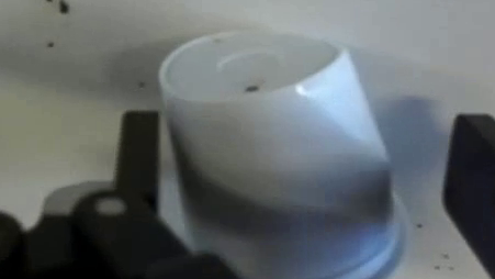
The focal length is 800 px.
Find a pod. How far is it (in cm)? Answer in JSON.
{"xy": [280, 151], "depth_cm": 15.0}
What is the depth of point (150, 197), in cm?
13.1
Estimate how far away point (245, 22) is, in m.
0.176
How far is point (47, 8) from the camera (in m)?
0.180
